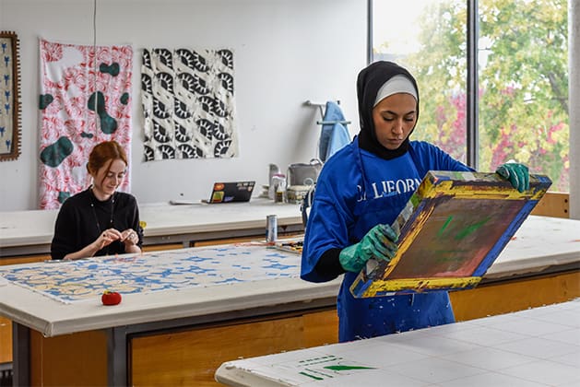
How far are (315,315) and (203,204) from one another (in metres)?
3.08

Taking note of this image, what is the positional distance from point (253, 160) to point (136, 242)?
126 inches

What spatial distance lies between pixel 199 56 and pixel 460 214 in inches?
194

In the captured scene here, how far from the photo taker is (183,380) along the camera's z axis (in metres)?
2.54

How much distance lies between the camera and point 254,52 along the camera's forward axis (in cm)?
690

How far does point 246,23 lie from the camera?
22.4 ft

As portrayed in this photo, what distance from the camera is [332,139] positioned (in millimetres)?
7004

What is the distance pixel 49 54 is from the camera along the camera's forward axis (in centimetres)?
582

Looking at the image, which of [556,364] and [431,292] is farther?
[431,292]

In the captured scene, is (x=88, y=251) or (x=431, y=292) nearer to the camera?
(x=431, y=292)

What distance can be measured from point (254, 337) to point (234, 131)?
13.9 ft

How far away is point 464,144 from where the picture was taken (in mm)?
6488

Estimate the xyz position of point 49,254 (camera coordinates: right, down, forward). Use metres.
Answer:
(-1.21, 0.31, 4.14)

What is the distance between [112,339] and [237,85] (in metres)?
4.64

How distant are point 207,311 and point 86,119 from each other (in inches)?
152

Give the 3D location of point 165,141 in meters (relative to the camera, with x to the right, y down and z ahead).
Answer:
(-0.97, -0.41, 6.42)

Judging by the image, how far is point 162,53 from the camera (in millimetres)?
6371

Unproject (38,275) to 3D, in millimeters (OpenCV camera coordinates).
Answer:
(-889, 292, 2918)

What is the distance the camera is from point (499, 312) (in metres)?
3.37

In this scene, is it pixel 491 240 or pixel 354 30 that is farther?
pixel 354 30

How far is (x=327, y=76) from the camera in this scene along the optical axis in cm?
732

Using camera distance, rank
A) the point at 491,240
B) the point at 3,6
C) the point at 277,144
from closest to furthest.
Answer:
the point at 491,240 < the point at 3,6 < the point at 277,144

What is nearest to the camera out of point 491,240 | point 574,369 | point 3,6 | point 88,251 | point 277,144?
point 574,369
